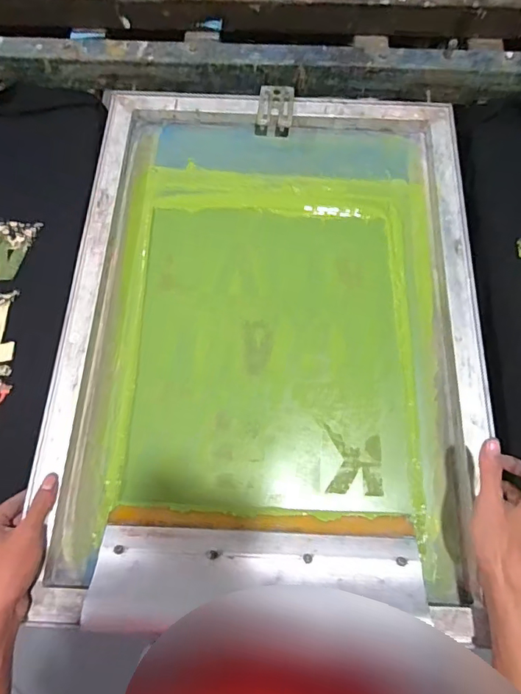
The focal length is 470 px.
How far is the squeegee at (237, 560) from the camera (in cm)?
48.6
